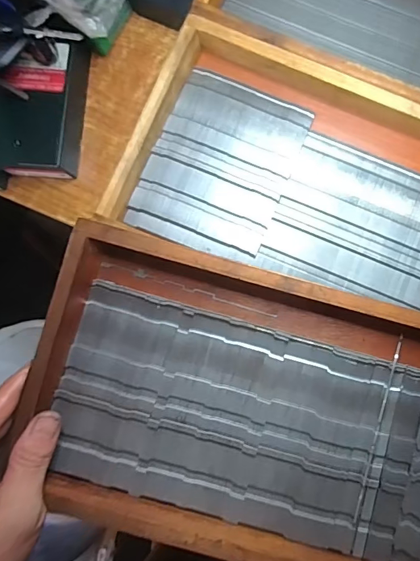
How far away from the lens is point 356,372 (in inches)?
11.62

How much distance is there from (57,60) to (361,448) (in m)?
0.396

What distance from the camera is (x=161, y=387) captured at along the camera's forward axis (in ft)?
1.068

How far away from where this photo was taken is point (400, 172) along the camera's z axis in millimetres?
340

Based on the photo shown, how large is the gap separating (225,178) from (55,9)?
0.572 ft

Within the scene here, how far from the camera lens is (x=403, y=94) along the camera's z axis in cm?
31.8

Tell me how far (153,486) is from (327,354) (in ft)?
0.523

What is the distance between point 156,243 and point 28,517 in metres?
0.190

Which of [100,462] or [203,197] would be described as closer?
[100,462]

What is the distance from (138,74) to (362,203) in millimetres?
237

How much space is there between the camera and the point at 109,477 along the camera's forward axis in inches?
13.06

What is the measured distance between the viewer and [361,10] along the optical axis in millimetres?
361

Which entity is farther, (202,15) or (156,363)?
(202,15)

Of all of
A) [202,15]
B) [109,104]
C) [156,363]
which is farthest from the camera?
[109,104]

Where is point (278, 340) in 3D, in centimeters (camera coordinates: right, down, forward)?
(5.6, 4.5, 31.0)

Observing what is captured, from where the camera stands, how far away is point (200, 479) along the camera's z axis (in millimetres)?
316

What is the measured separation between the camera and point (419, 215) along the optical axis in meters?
0.332

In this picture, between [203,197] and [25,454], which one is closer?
[25,454]

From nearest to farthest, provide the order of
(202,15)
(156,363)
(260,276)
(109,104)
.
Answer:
1. (260,276)
2. (156,363)
3. (202,15)
4. (109,104)

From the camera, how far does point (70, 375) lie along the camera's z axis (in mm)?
342

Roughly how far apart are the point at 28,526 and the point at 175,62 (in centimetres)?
35.2

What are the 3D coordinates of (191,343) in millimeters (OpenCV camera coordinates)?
(-8, 48, 324)

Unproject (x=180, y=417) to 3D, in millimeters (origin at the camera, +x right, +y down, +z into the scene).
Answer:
(-15, 100, 321)
